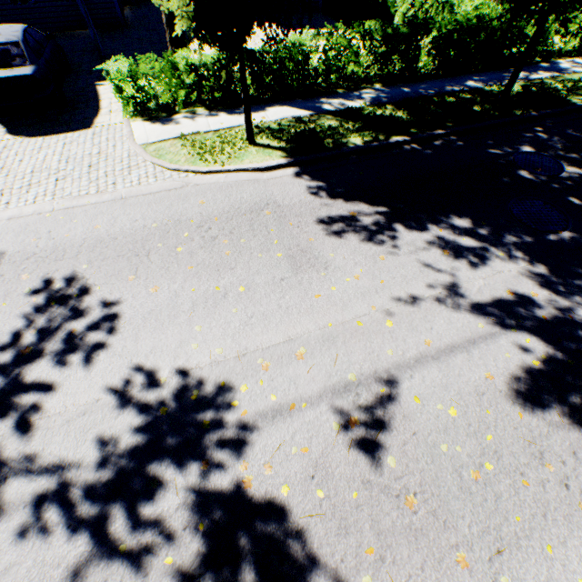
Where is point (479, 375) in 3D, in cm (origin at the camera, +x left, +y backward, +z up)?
(-263, -405, -117)

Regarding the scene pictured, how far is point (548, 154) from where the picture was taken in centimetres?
744

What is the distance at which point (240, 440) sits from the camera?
3.58 meters

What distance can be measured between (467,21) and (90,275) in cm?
1290

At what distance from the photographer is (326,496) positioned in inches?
128

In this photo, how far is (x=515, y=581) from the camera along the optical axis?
286 cm

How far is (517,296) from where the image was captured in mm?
4840

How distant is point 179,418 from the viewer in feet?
12.2

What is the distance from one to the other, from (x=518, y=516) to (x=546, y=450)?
877 mm

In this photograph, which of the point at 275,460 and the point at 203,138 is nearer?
the point at 275,460

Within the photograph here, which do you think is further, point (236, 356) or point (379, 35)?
point (379, 35)

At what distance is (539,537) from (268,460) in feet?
9.68

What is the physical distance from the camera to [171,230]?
5.71 metres

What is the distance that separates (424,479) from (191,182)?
6.85 metres

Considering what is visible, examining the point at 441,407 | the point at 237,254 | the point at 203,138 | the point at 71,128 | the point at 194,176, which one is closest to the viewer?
the point at 441,407

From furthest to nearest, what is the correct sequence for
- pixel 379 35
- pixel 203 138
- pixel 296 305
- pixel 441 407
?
pixel 379 35
pixel 203 138
pixel 296 305
pixel 441 407

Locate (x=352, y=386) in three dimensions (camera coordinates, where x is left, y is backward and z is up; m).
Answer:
(-0.84, -3.97, -1.30)

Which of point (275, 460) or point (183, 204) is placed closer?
point (275, 460)

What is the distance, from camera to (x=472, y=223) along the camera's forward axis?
5.89 meters

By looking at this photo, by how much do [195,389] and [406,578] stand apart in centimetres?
305

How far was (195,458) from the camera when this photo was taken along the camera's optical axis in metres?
3.46

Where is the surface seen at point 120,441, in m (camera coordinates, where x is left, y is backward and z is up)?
(2.09, -3.56, -1.84)

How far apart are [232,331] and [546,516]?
4283 mm
